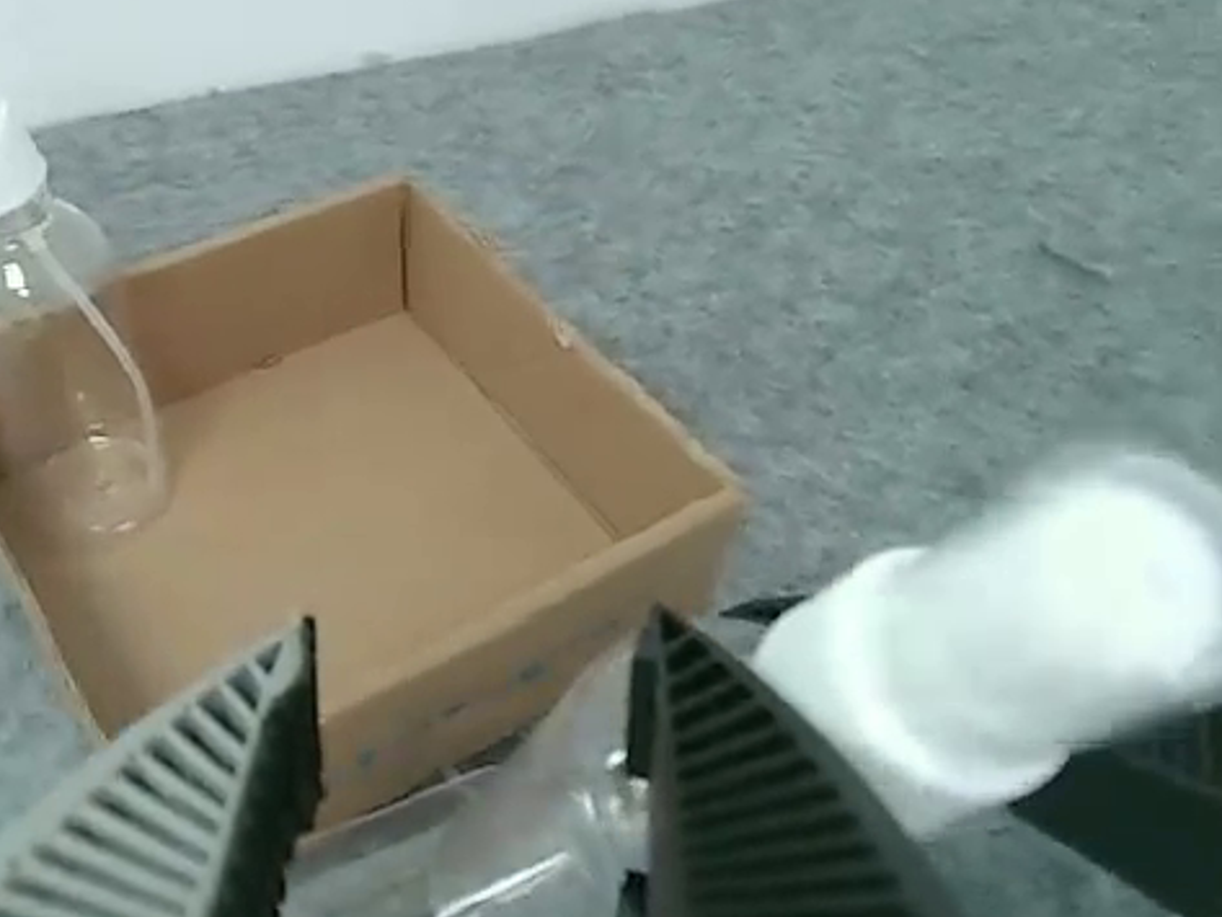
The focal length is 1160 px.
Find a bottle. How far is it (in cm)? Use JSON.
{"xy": [21, 259], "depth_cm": 31.6}
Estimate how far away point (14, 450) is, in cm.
37.8
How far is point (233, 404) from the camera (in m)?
0.429
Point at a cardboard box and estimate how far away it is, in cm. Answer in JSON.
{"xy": [412, 461], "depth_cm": 41.3}
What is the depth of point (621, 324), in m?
0.453
